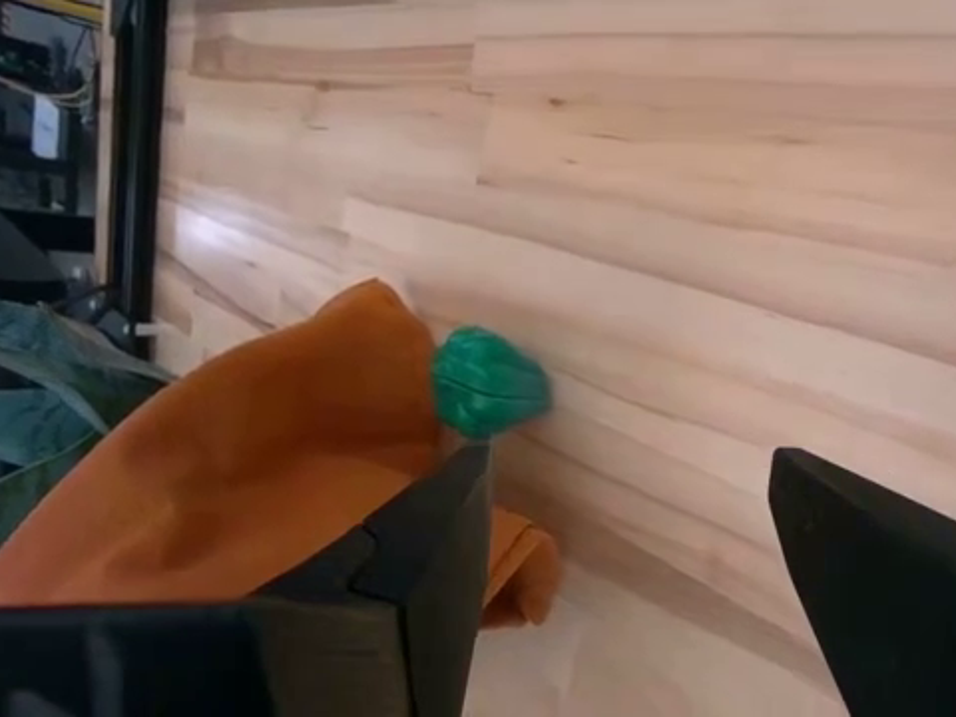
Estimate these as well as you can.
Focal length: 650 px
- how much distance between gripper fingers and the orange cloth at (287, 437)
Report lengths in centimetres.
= 21.7
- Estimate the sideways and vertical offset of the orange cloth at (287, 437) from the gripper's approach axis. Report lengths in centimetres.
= left 13.4 and down 7.1
